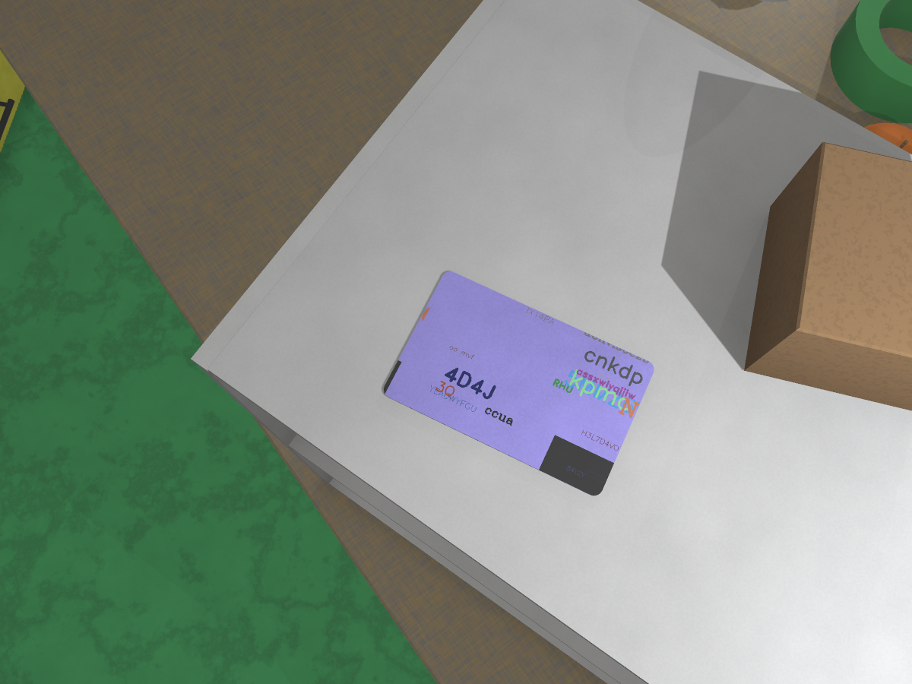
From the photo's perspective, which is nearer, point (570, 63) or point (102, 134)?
point (570, 63)

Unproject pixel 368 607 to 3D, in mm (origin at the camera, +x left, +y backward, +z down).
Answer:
(138, -1344, 421)

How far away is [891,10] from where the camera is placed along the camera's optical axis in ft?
2.359

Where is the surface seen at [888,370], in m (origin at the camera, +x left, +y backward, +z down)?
(-0.141, -0.276, 0.009)

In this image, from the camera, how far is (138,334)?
57.99 inches

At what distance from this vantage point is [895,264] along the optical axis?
270 millimetres

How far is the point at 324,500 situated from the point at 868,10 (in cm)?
58.5

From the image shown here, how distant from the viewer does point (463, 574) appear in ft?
1.971

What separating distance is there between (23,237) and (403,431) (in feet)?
4.768

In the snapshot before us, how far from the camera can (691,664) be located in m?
0.282

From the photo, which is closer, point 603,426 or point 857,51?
point 603,426

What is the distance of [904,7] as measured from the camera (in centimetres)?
71.8

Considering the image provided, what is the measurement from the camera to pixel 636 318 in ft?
1.040

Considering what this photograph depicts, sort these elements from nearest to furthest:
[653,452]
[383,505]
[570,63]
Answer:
[653,452] → [570,63] → [383,505]

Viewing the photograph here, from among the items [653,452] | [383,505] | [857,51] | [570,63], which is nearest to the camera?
[653,452]

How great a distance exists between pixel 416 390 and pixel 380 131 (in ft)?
0.353

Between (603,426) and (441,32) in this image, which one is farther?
(441,32)

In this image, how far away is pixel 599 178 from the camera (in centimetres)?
33.4

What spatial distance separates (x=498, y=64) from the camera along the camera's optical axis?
0.349 m

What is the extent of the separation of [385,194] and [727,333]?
0.140 meters

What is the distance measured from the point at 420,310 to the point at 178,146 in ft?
1.545

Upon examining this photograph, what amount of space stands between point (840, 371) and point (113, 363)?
1374mm

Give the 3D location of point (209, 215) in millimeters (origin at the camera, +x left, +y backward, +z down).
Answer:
(200, -689, -103)
